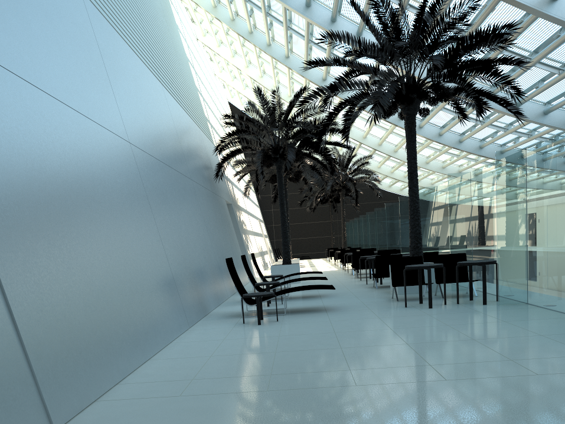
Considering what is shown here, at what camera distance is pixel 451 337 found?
643 cm

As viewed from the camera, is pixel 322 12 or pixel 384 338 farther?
pixel 322 12

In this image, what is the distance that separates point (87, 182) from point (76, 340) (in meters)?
2.37

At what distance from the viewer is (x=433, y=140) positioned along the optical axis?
24.1 metres

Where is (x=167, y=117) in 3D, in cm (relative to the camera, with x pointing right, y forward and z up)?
(-285, 1349, 229)

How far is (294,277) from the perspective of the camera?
17558mm

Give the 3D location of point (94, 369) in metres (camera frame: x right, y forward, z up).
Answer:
(-1.82, 4.80, -1.51)

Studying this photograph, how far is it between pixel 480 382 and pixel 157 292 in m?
4.92

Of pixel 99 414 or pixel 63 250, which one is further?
pixel 63 250

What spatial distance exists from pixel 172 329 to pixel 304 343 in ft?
7.42

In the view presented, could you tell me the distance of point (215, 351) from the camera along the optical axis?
6629 mm

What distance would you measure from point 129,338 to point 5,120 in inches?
103

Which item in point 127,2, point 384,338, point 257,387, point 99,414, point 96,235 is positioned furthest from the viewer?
point 127,2

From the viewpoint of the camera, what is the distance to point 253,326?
27.7 feet

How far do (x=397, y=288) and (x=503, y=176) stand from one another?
3836 millimetres

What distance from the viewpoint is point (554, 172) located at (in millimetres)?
8067

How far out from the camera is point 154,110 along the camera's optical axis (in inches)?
477

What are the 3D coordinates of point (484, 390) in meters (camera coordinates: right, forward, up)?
(1.70, 4.13, -1.48)

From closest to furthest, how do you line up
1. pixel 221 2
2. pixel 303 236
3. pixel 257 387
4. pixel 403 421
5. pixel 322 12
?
pixel 403 421 < pixel 257 387 < pixel 322 12 < pixel 221 2 < pixel 303 236

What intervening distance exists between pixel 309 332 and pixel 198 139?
1172cm

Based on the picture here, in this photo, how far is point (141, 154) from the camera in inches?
375

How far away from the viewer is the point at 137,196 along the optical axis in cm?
836
